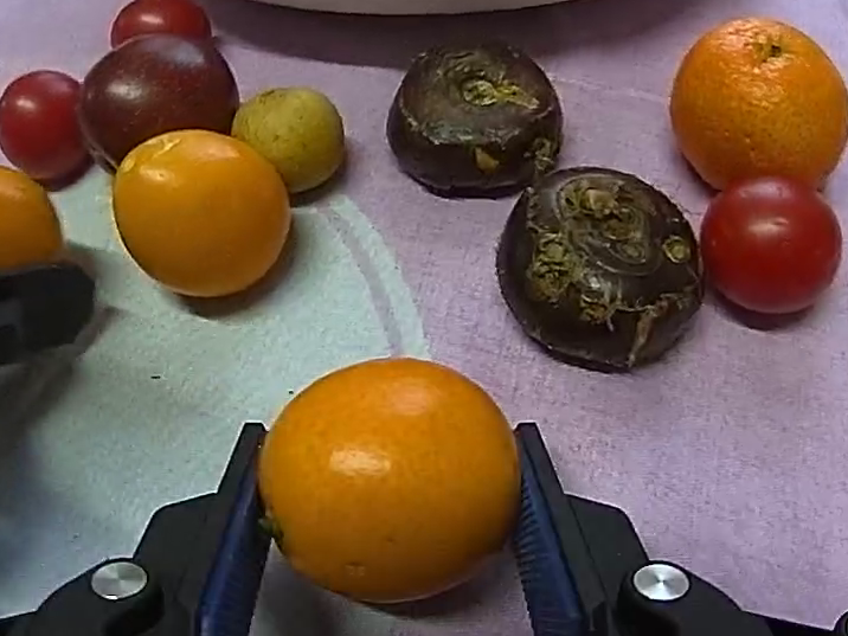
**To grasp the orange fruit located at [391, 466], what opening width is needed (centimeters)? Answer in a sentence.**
The width of the orange fruit located at [391, 466] is 3.7 cm.

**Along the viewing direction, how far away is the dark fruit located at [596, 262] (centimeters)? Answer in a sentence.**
The depth of the dark fruit located at [596, 262] is 12.9 cm.

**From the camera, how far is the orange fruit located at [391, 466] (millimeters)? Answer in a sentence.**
The depth of the orange fruit located at [391, 466] is 94 mm.

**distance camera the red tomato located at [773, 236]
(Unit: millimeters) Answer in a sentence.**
Measured from the camera, the red tomato located at [773, 236] is 129 mm away.

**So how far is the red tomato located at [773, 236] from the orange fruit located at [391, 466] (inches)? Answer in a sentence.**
In the real scene, the red tomato located at [773, 236] and the orange fruit located at [391, 466] are separated by 3.5 in, point to point.

